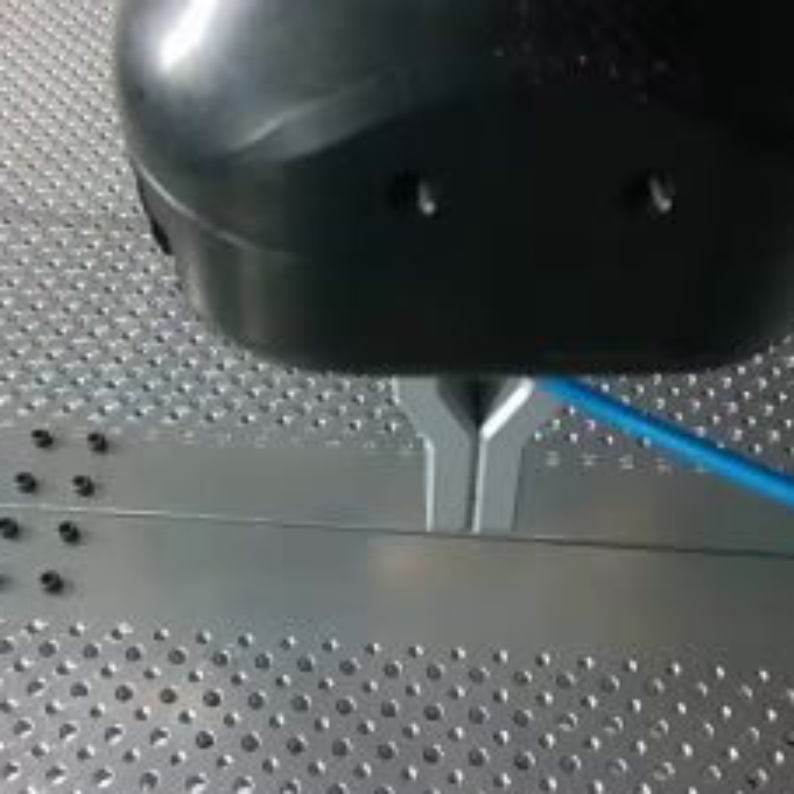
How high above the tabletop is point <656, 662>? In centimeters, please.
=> Around 0.0 centimeters
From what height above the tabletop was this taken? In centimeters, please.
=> Around 43.9 centimeters
